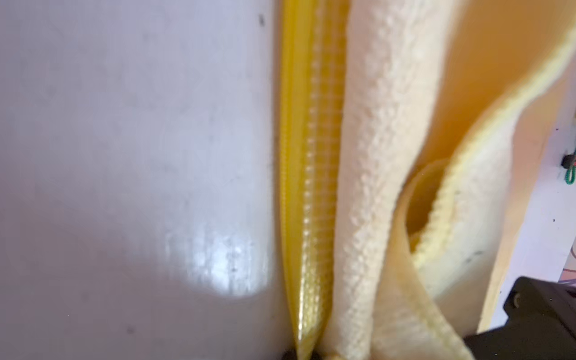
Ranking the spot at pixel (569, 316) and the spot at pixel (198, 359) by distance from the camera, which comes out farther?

the spot at pixel (569, 316)

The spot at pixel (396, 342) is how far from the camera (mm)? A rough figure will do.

about 81 millimeters

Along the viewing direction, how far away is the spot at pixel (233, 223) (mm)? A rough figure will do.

about 67 millimeters

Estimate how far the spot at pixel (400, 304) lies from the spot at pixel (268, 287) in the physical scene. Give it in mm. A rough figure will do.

about 35 millimeters

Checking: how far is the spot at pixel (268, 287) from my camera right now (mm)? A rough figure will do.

about 79 millimeters

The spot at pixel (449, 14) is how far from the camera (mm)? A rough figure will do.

about 60 millimeters

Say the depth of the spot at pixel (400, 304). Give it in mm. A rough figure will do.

about 77 millimeters

